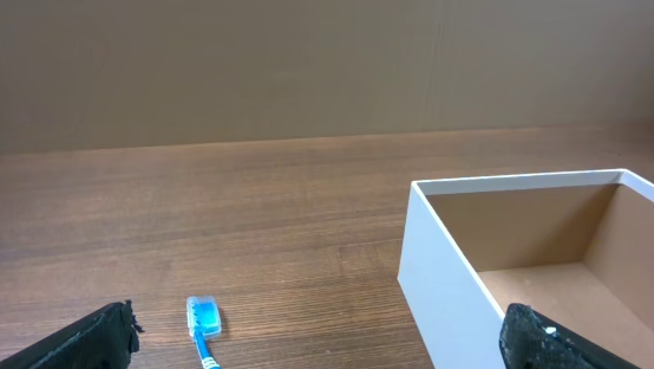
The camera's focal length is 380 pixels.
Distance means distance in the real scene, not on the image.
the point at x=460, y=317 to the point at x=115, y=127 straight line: 547 mm
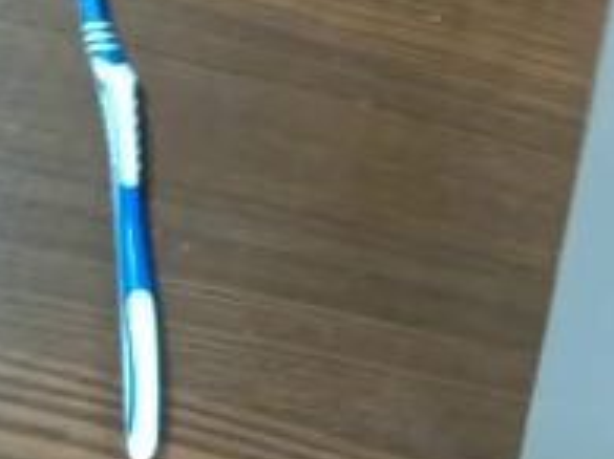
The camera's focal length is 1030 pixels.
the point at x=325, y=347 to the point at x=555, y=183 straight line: 92 mm
